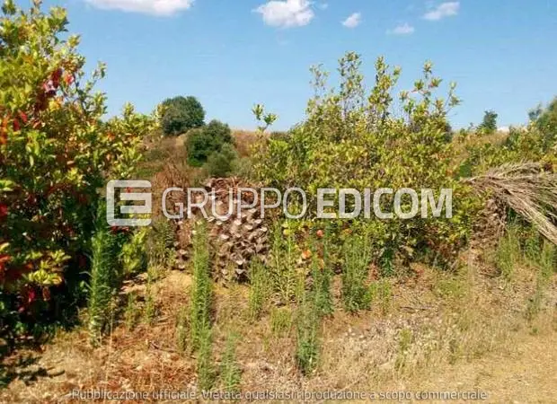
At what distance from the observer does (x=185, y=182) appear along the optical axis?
6.13m

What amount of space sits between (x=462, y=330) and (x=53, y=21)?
4185mm

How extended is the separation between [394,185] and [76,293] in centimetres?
358

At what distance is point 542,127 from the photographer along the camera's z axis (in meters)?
9.29

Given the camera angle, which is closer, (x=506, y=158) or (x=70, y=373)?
(x=70, y=373)

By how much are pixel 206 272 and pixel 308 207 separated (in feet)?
6.94

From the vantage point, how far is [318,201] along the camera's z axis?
5.87 meters

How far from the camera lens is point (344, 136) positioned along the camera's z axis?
285 inches

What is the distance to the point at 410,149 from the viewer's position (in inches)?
258

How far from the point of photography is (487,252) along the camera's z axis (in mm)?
7016

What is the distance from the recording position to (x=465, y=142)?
714 centimetres

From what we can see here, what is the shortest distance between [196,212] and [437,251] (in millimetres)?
3006

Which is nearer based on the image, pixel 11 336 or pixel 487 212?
pixel 11 336

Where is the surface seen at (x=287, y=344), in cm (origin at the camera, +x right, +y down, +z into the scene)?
(6, 107, 401)

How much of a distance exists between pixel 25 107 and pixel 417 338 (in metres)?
3.39

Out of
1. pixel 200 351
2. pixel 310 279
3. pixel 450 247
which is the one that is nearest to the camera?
pixel 200 351

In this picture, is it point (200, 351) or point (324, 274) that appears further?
point (324, 274)

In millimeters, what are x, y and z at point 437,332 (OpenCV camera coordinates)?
(1361, 1116, 4535)

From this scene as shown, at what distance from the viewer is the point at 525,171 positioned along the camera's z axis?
7426 millimetres

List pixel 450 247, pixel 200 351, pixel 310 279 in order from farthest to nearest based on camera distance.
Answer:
pixel 450 247 → pixel 310 279 → pixel 200 351

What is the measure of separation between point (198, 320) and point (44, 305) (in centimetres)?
116

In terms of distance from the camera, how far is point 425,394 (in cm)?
362

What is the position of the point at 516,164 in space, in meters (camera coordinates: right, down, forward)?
(3.26, -0.51, 7.28)
